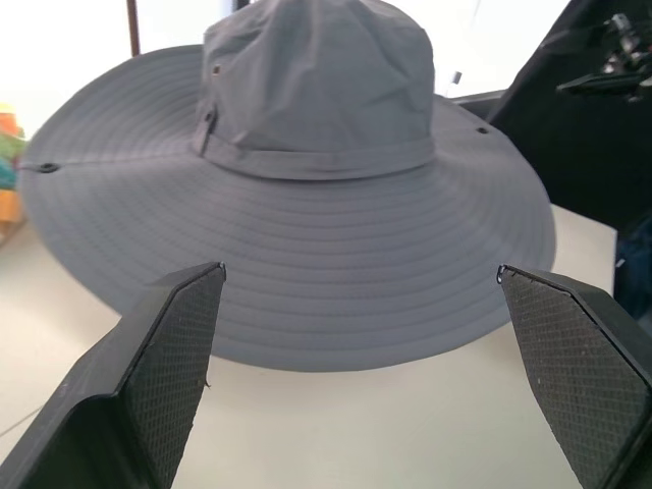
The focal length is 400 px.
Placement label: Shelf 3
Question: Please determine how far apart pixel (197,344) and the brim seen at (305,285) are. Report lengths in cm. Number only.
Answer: 8.6

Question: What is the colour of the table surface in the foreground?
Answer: The table surface is an off-white cream colour.

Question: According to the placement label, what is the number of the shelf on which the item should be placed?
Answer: The item should be placed on shelf 3.

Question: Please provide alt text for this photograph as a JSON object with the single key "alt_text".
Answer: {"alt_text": "A grey wide-brimmed hat on a pale surface, with two dark gripper fingers in the foreground."}

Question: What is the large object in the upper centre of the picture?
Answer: It is a wide-brimmed sun hat.

